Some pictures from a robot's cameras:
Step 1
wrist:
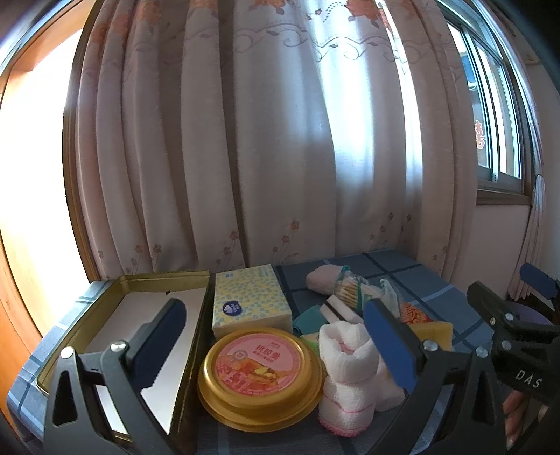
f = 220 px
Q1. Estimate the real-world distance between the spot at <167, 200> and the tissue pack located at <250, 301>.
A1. 25.6cm

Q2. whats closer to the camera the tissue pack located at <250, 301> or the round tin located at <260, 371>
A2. The round tin

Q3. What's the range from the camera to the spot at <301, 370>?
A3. 15.1cm

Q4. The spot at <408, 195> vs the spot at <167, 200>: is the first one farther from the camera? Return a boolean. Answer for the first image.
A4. True

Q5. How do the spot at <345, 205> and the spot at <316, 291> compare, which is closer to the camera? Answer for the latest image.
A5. The spot at <316, 291>

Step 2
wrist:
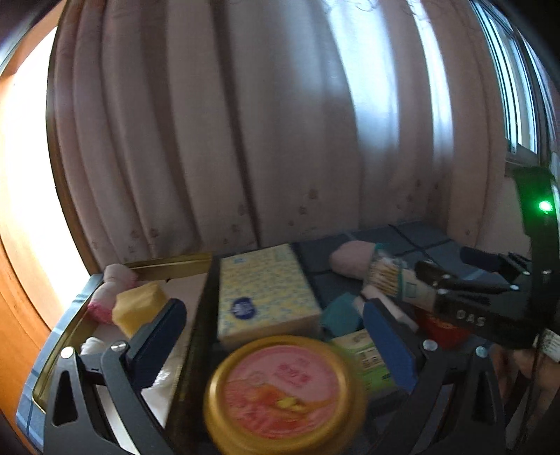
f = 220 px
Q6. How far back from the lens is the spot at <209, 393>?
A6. 11.1cm

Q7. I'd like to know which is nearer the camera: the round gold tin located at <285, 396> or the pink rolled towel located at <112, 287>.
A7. The round gold tin

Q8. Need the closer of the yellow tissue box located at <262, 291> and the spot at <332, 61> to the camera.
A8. The yellow tissue box located at <262, 291>

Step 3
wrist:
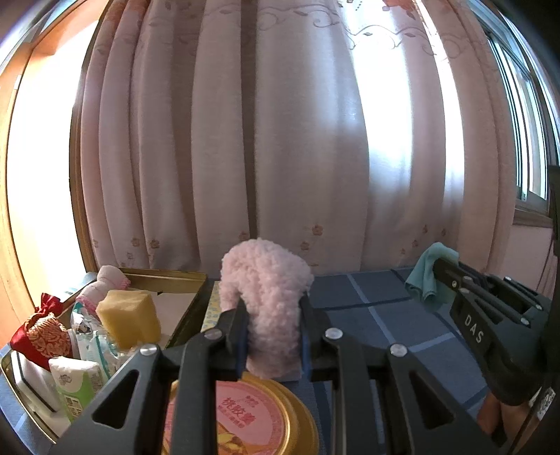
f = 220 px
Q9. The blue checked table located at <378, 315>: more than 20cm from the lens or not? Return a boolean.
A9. True

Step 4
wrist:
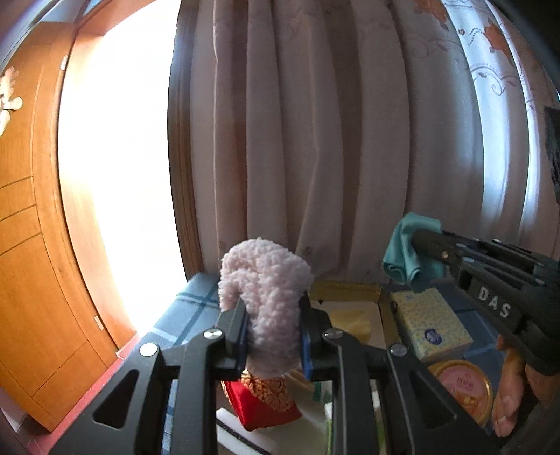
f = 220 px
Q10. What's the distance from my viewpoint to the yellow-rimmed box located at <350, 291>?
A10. 30.9cm

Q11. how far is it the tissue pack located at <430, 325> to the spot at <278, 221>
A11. 29.5cm

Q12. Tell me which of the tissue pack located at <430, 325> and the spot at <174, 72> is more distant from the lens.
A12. The spot at <174, 72>

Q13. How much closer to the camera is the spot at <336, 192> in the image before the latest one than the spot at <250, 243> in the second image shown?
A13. 5.9cm

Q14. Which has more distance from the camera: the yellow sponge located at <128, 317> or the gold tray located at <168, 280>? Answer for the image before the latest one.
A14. The gold tray

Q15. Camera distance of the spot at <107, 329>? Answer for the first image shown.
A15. 24.0cm

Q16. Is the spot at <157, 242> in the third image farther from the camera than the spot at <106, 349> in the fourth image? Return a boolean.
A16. False

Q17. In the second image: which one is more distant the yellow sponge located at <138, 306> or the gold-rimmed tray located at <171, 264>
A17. The gold-rimmed tray

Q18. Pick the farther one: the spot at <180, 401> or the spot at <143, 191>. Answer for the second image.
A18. The spot at <143, 191>

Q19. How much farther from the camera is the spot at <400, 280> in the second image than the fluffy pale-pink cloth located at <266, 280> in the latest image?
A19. 9.0cm

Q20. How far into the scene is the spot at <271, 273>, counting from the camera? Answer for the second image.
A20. 22.4cm

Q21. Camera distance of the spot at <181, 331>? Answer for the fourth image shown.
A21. 28.2cm

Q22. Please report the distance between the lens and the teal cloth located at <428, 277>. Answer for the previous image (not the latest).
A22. 14.7cm

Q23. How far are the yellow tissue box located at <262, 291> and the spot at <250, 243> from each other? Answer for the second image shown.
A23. 19.8cm

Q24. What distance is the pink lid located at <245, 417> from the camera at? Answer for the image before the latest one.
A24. 9.4cm

